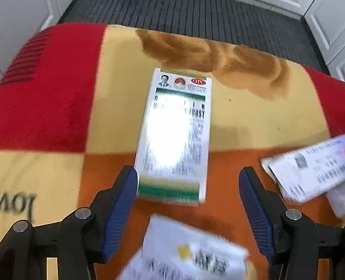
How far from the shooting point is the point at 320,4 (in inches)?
37.18

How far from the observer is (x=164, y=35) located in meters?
0.233

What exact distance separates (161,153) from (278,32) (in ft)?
4.191

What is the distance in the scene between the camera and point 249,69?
0.753 feet

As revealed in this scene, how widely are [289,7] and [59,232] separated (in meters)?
1.566

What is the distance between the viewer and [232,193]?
177mm

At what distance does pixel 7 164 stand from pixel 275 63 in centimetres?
30.8

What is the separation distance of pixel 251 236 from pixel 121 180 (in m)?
0.123

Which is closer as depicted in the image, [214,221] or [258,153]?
[214,221]

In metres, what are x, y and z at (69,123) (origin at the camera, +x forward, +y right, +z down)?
(0.182, -0.092, -0.013)

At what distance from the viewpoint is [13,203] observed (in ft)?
0.488

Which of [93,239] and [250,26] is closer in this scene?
[93,239]

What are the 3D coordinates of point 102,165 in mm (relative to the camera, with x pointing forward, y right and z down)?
(174, -56, 21)

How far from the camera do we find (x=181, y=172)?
151mm

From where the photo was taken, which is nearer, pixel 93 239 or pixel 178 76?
pixel 93 239

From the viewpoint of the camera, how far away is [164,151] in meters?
0.155

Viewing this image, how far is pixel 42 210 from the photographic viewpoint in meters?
0.152
